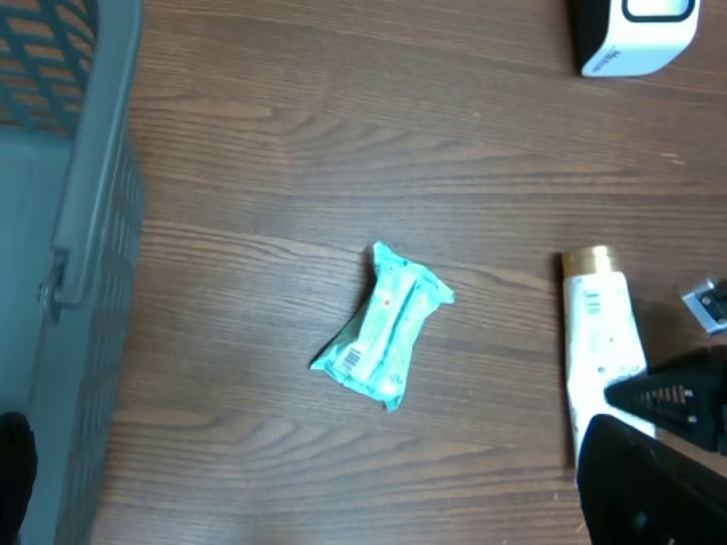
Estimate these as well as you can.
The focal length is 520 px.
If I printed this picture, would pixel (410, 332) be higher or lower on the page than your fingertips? higher
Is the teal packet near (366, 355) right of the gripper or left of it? right
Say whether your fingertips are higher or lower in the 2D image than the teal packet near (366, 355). lower
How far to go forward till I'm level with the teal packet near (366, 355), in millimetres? 291
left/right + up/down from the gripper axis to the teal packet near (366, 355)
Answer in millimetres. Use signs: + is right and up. (57, -197)
